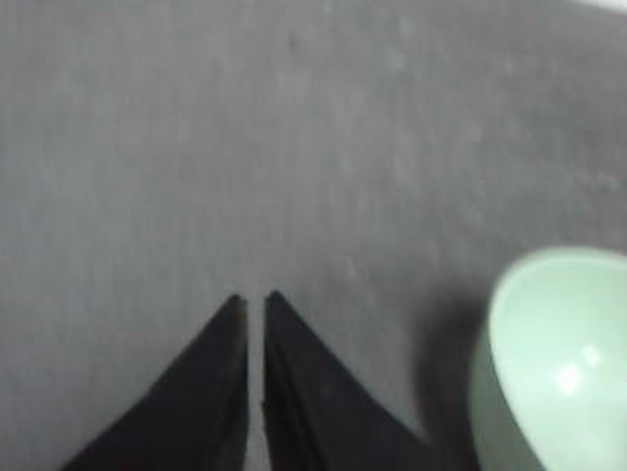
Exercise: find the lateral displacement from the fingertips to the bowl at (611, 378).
right: 5.4 in
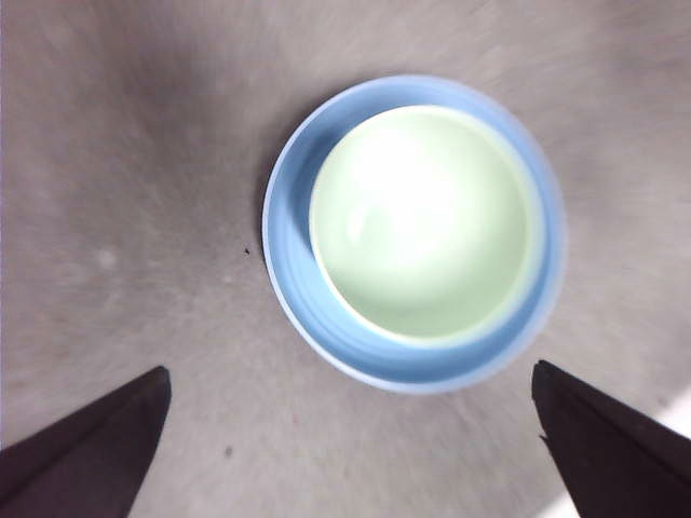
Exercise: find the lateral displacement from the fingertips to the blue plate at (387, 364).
right: 0.8 in
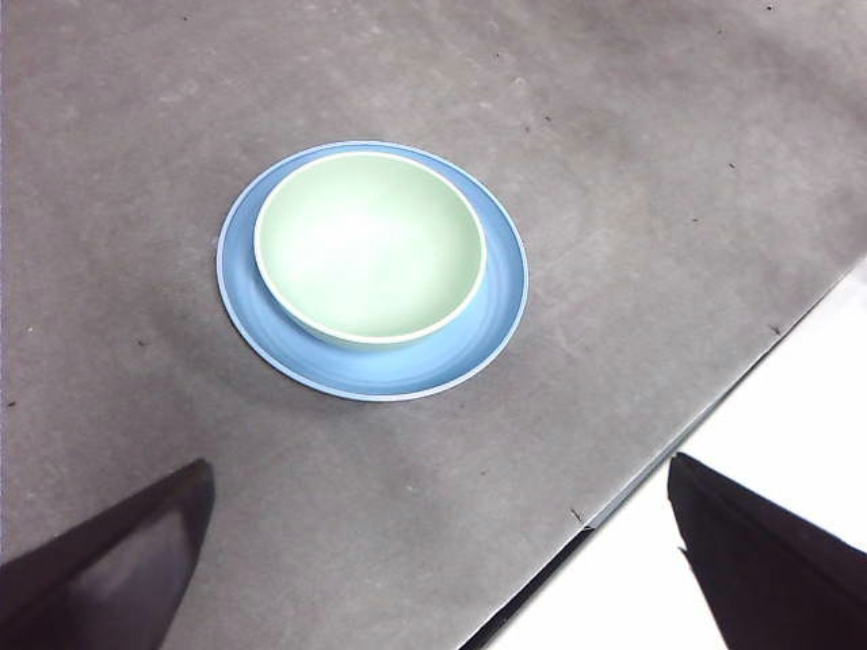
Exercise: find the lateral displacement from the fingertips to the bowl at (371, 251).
left: 2.0 in
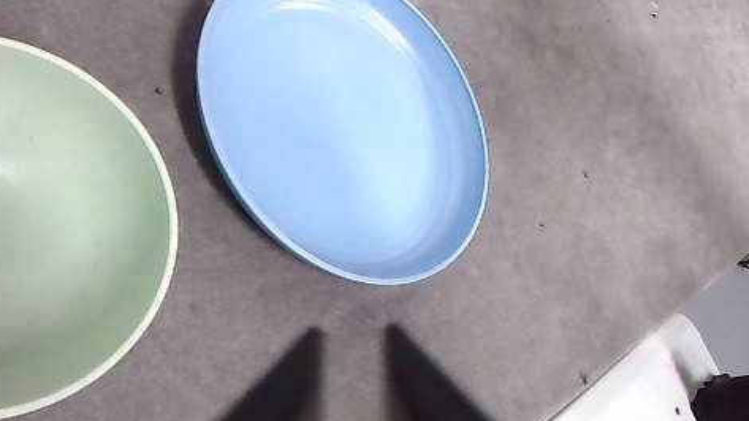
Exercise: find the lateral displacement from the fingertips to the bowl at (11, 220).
left: 5.6 in
